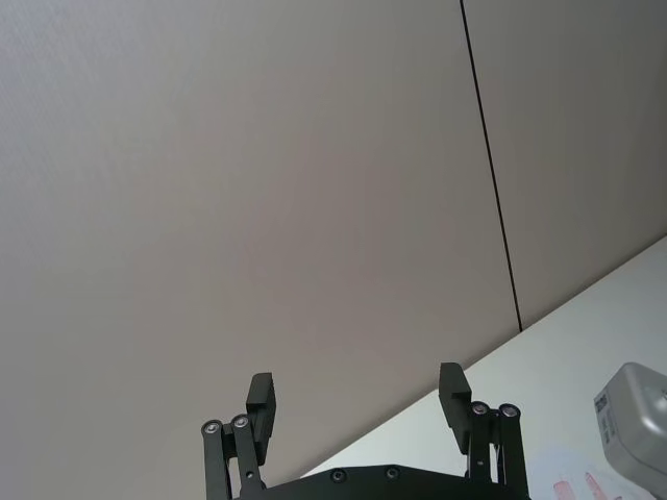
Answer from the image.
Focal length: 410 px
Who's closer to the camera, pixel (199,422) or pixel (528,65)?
pixel (199,422)
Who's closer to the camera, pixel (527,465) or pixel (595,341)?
pixel (527,465)
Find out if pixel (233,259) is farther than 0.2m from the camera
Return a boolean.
true
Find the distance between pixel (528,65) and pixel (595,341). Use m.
roughly 0.323m
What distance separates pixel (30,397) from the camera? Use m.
roughly 0.310m
